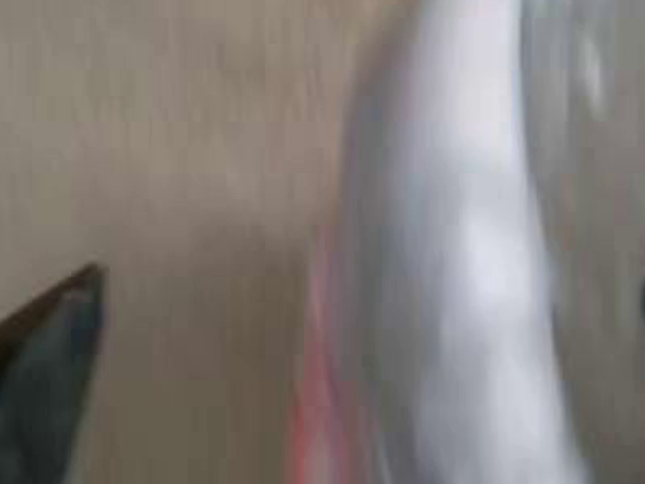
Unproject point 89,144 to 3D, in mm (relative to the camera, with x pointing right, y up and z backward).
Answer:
(-114, 35, -384)

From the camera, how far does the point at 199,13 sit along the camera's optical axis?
1.407ft

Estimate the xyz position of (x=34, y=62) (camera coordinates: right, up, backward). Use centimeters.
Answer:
(-14.3, 6.7, -39.2)

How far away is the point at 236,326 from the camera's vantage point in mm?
372

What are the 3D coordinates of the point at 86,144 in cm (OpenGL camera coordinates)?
(-11.5, 3.5, -38.3)

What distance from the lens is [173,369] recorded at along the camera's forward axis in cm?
35.5

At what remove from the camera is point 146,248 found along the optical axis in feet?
1.22

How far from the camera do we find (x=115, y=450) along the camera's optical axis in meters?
0.34

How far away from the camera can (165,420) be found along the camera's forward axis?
34.6 cm

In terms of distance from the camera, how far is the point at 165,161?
0.39 m

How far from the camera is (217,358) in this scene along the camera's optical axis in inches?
14.29

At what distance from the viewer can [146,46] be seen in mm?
413
